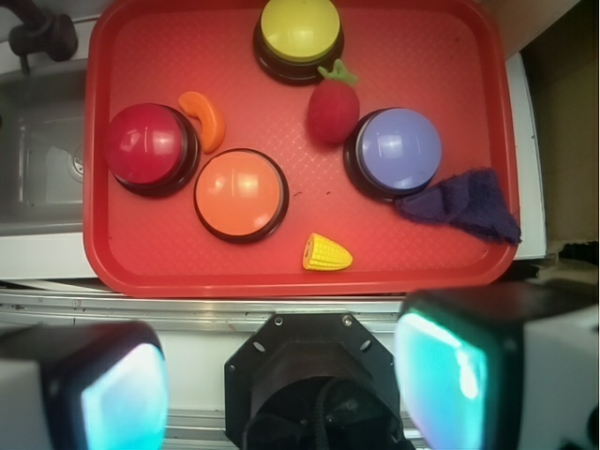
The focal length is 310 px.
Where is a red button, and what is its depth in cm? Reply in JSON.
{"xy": [146, 142], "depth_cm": 25.9}
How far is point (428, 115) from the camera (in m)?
0.29
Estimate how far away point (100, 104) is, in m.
0.29
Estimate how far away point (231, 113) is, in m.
0.29
